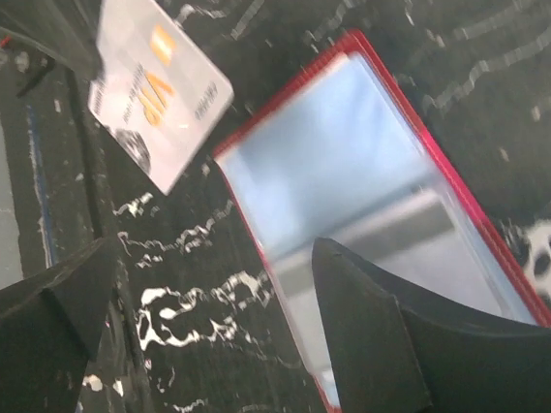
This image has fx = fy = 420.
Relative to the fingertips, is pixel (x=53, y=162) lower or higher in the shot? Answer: Pixel (x=53, y=162) is higher in the shot.
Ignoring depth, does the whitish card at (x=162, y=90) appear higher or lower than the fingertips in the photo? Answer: The whitish card at (x=162, y=90) is higher in the photo.
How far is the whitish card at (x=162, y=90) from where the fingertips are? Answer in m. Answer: I'd put it at 0.057 m.
